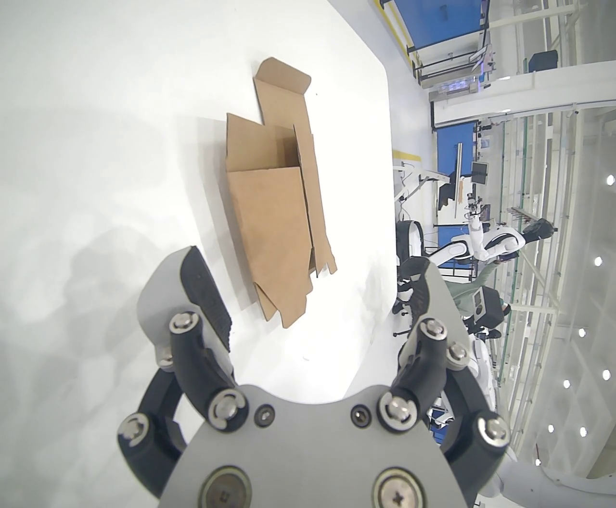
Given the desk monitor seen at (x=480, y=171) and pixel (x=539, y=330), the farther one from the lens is pixel (x=539, y=330).
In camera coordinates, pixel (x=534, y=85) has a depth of three hundred fifty-two centimetres.
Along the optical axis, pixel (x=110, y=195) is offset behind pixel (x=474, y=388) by four centimetres.
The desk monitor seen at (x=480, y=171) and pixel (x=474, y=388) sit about four hundred fifty-one centimetres from each other.
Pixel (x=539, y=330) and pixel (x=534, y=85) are four hundred seventy-three centimetres apart.
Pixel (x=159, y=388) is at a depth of eight centimetres.
